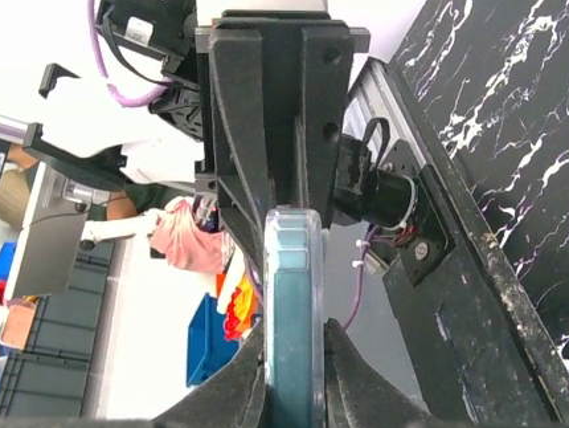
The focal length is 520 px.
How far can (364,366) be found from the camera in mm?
100

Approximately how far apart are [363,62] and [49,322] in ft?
7.05

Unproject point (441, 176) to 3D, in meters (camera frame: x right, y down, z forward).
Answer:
(0.171, -0.040, 0.565)

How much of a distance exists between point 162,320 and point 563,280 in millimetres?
2516

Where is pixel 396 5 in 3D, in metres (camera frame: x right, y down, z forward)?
(0.160, -0.294, 0.756)

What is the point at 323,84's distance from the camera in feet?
0.76

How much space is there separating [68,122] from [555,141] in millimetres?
426

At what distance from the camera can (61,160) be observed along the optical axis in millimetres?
517

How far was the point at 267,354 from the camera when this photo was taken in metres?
0.10

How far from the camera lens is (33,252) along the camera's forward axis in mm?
989

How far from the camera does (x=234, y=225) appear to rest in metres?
0.27

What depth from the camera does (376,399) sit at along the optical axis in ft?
0.27

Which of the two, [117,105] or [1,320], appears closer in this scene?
[117,105]

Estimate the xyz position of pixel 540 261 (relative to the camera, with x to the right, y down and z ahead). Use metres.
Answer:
(0.206, 0.038, 0.405)

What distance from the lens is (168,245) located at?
5.018 feet

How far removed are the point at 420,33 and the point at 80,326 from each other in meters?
2.26

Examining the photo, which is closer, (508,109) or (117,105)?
(117,105)

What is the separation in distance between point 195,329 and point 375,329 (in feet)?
6.98

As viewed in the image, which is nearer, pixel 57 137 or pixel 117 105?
pixel 117 105

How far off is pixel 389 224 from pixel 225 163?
1.168ft

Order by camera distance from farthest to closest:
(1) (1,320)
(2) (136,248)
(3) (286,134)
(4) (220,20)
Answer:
(2) (136,248), (1) (1,320), (3) (286,134), (4) (220,20)

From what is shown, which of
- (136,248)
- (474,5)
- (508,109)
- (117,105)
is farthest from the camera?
(136,248)

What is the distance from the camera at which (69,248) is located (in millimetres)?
1094
